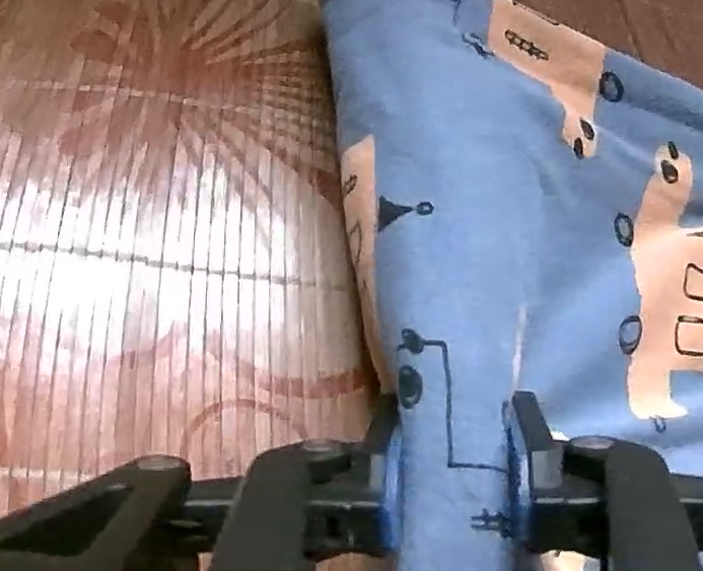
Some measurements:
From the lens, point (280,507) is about 3.4 in away.
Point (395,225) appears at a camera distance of 6.7 in.
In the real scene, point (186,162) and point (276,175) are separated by 1.1 in, point to point.
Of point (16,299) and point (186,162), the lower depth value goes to point (16,299).
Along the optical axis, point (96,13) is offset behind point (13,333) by 2.4 in.
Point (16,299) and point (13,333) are 0.4 in apart.
